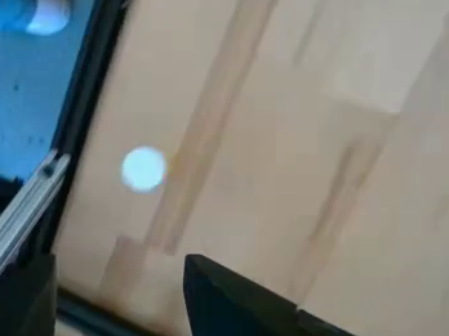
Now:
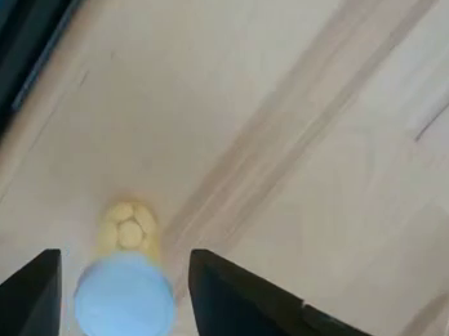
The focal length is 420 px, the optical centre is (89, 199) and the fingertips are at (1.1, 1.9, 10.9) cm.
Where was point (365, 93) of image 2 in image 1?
[261, 47]
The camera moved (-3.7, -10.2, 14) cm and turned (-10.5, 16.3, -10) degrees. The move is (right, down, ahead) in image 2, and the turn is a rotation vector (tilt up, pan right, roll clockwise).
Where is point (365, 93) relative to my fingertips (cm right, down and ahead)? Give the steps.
Match in image 1: (261, 47)
Lens distortion: small
With the camera's turn undone = (261, 47) rotated by (10.5, -16.3, 10) degrees = (171, -7)
Shift in x = 171 − 365 = -194 px
Pixels from centre = 171 − 89 = 82 px
Depth = (focal length × move right − pixels from centre × move ahead) / shift = (420 × (-3.7) − 82 × 14) / (-194) = (-1554 − 1148) / (-194) = -2702 / (-194) = 13.9 cm
Right of the camera ≈ 9.3 cm
Down from the camera ≈ -3.6 cm
Offset = (right, down, depth) − fingertips = (9.3, -3.6, 13.9) − (1.1, 1.9, 10.9) = (8.2, -5.5, 3.0) cm
Is that point where the fingertips would close? no
